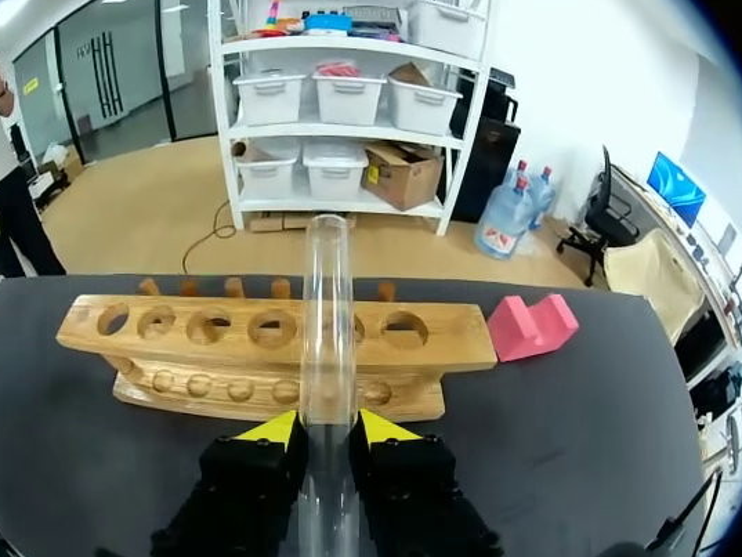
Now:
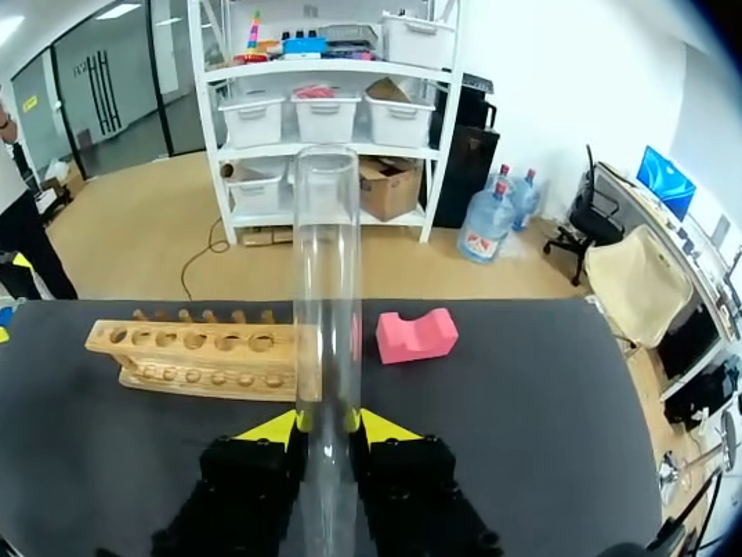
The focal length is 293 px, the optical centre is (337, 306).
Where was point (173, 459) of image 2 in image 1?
hidden
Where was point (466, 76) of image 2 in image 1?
[490, 68]
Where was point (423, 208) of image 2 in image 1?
[441, 199]
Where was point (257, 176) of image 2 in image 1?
[270, 157]
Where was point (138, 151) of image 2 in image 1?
[140, 136]
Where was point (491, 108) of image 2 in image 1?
[512, 102]
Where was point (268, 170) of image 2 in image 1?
[282, 152]
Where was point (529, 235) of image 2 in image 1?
[543, 234]
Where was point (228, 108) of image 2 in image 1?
[244, 82]
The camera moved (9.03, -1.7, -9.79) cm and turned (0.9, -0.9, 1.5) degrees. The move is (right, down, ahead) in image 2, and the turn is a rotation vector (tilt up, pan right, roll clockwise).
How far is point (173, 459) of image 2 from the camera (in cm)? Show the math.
Same point in image 1: hidden, so can't triangulate
Depth by eye ~ 23.1 cm
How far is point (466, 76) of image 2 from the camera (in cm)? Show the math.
Same point in image 1: (490, 68)
Lens distortion: too large to triangulate
Depth by eye ~ 116.2 cm
